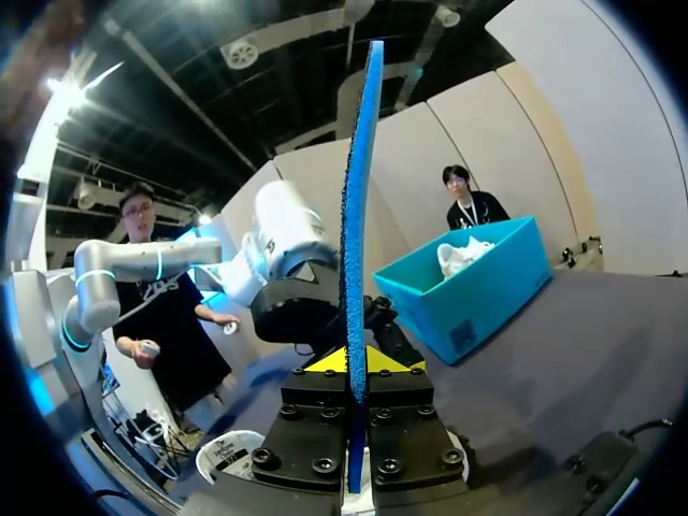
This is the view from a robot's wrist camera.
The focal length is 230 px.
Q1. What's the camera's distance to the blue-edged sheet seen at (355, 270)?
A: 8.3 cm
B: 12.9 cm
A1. A

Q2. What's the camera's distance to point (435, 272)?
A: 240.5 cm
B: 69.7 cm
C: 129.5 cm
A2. B

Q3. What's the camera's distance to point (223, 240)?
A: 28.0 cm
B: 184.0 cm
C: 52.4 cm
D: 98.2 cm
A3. B

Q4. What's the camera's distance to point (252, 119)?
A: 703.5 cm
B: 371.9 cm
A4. B

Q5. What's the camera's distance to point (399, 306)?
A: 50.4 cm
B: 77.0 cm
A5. A

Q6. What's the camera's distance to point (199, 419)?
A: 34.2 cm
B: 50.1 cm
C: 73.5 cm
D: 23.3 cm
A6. B

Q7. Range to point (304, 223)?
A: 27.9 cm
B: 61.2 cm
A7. A

